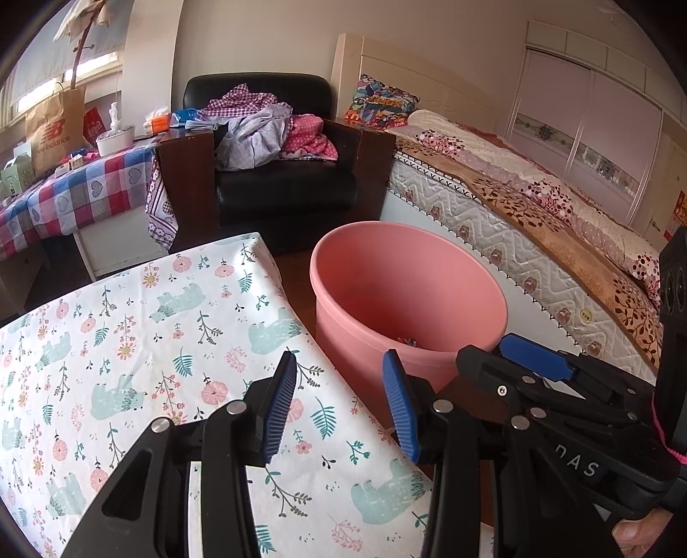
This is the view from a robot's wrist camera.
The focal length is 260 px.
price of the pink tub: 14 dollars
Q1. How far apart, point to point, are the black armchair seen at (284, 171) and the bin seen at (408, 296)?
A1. 750 millimetres.

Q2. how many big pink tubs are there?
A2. just one

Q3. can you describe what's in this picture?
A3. it's a bedroom with a black armchair piled with clothes, a bed along the right side, a big pink tub and a table with an animal-and-flower print cover, seen past a black gripper.

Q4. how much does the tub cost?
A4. the tub costs 14 dollars.

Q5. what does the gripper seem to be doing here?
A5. it's being held open over a patterned cloth next to a big pink tub, maybe about to pick something up or put something in the tub.

